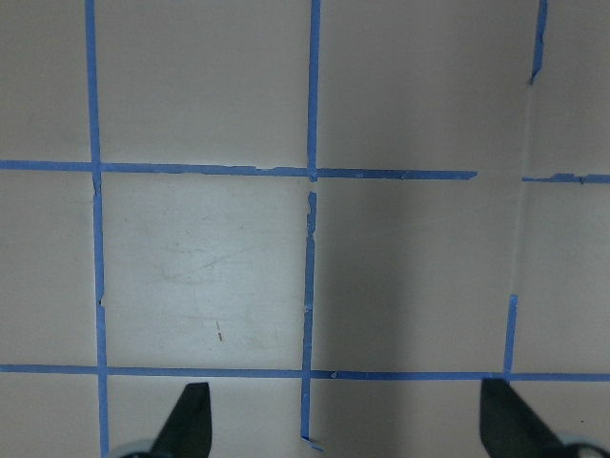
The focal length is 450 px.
Measured from the camera, the surface at (298, 410) sits behind the surface at (187, 41) by 8 centimetres.
The surface at (396, 255) lies at roughly 52 centimetres from the camera.
The distance between the lens and the surface at (148, 356) is 53 centimetres.
The surface at (63, 300) lies at roughly 51 centimetres from the camera.
The distance between the camera and the surface at (114, 63) comes out to 47 centimetres.
The distance between the camera and the surface at (314, 406) comes out to 55 centimetres.
Measured point to point, the surface at (314, 406) and the surface at (187, 41) are 44 centimetres apart.
